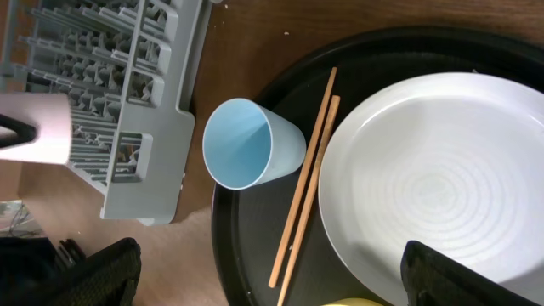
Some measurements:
the plate at (431, 177) offset left or right of the fingertips:
13 centimeters right
TCP approach distance the round tray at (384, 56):
19 centimeters
the blue cup camera depth:
30 centimeters
TCP approach distance the plate at (431, 177):
13 centimeters
the round tray in-plane TCP correction:
10 centimeters right, then 5 centimeters up
